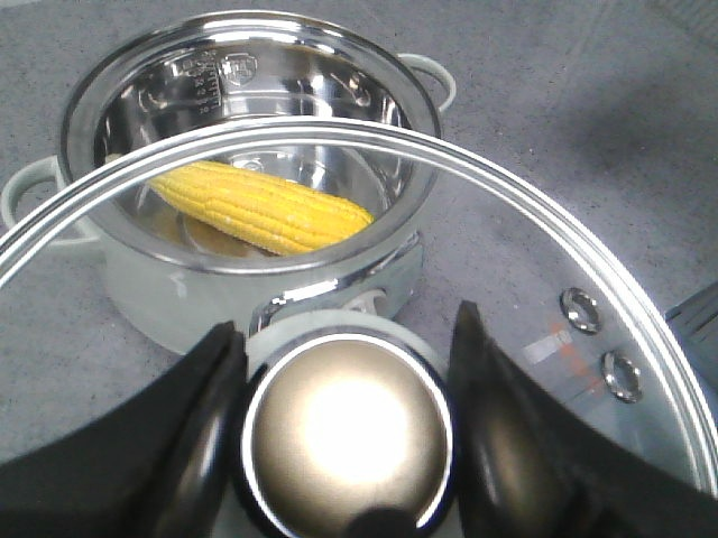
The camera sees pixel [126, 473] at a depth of 2.6 in.
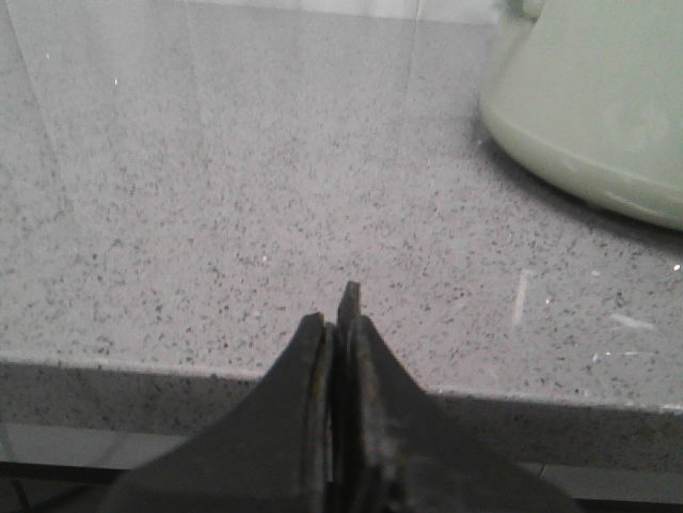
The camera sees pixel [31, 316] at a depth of 8.2 in.
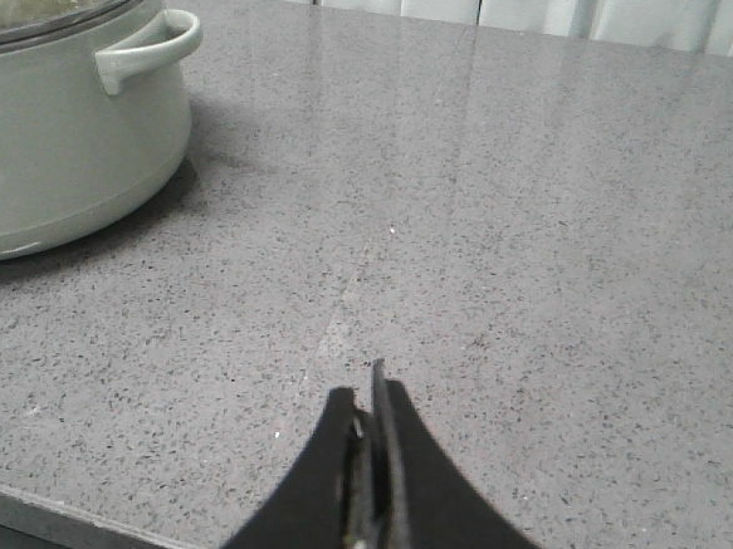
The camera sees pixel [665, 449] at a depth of 11.9 in.
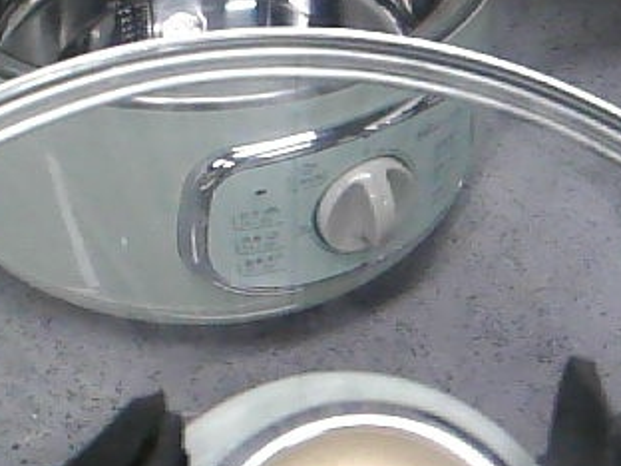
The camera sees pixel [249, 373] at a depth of 15.8 in.
